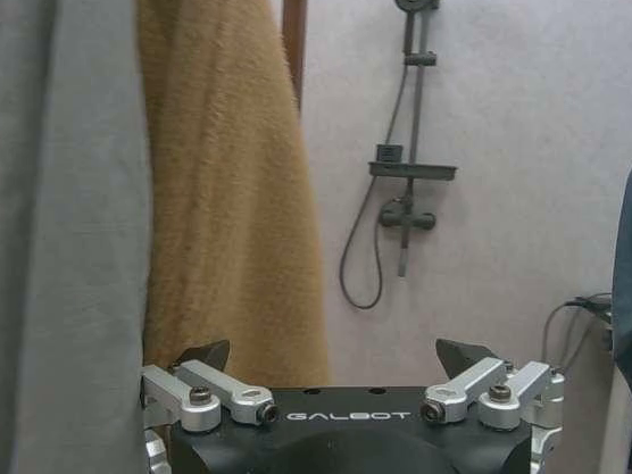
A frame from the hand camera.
- Depth estimate for the point at (479, 292), please. I need it in m.
- ~1.54 m.
- What depth does the camera see the point at (568, 426) at in m?
- ~1.50 m.
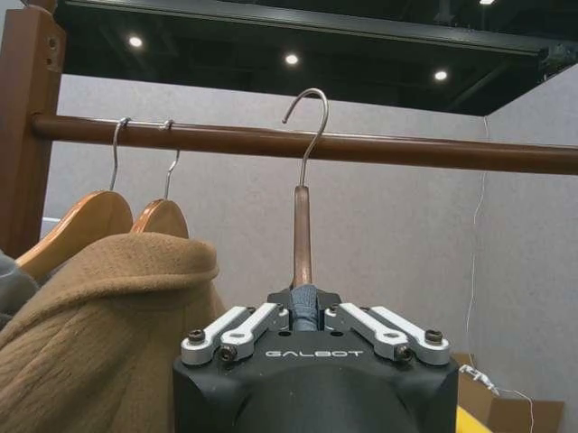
- Depth estimate for the point at (275, 262), please. I need it in m.
- ~1.97 m.
- What depth does the camera see the point at (229, 111) at in m?
- ~1.97 m.
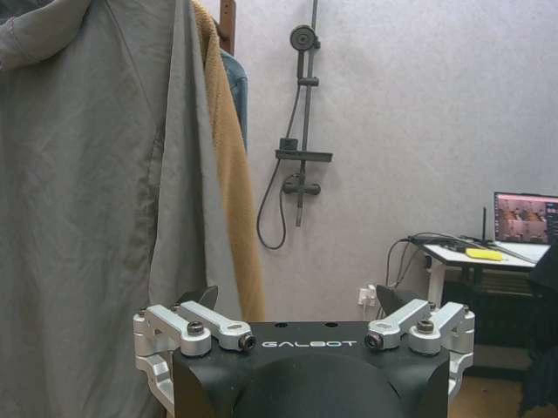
- Depth estimate for the point at (358, 108), please. I need it in m.
- ~1.72 m.
- What depth does the camera see the point at (467, 105) at in m?
- ~1.68 m.
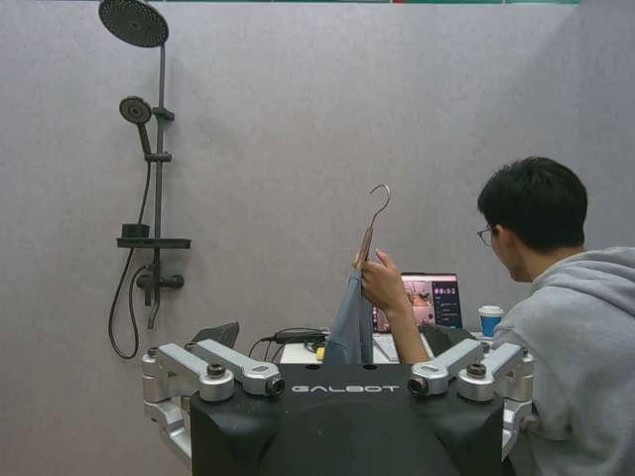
- Depth estimate for the point at (238, 139), please. I need it in m.
- ~1.68 m.
- What depth does the camera see the point at (600, 273) at in m?
- ~0.65 m.
